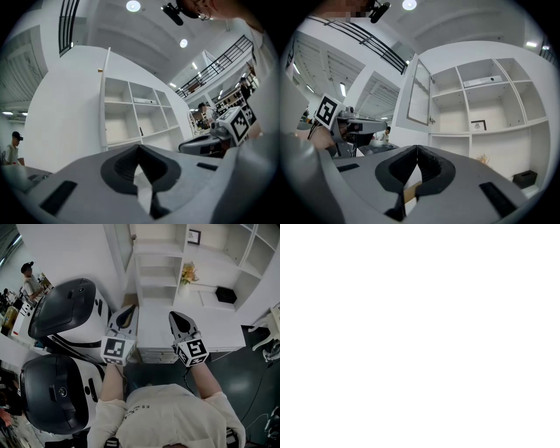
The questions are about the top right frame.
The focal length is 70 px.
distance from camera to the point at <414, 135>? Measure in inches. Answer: about 33.6 inches
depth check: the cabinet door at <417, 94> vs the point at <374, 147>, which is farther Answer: the point at <374, 147>
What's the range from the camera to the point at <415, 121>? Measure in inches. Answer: about 14.3 inches
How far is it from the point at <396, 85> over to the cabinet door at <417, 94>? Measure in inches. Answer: about 54.1 inches
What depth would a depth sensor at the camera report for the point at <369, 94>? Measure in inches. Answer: about 81.6 inches
